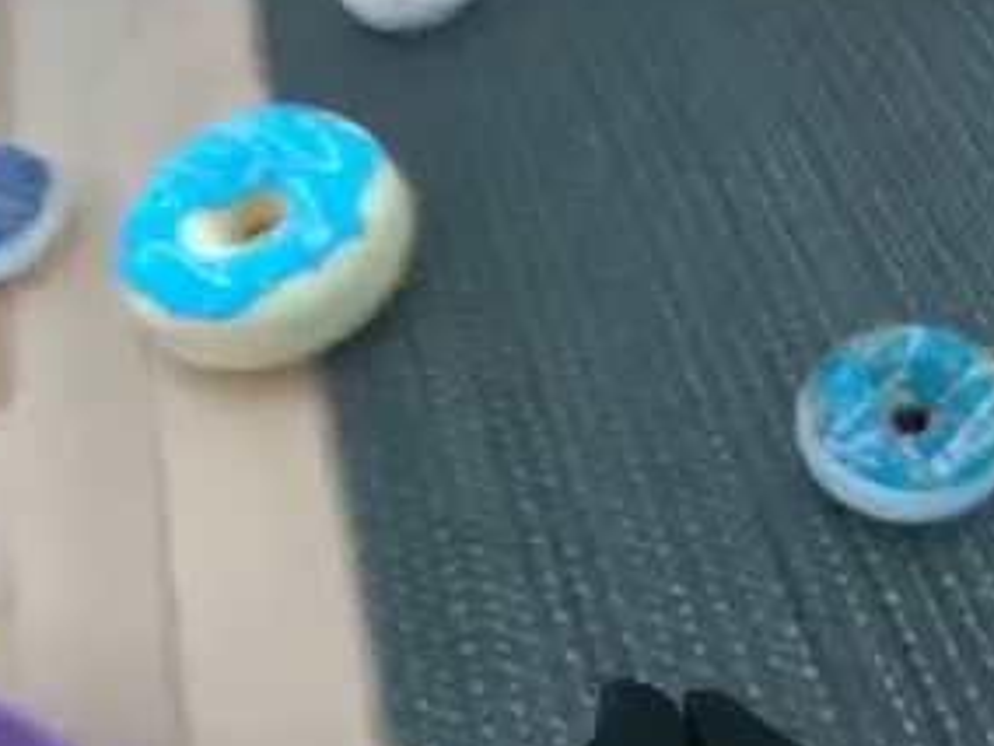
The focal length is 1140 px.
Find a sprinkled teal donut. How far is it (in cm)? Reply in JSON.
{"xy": [267, 229], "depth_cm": 30.3}
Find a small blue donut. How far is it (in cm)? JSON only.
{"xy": [911, 411], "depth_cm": 25.2}
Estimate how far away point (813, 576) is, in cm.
25.3
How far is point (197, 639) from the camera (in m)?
0.273
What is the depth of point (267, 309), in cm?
29.2
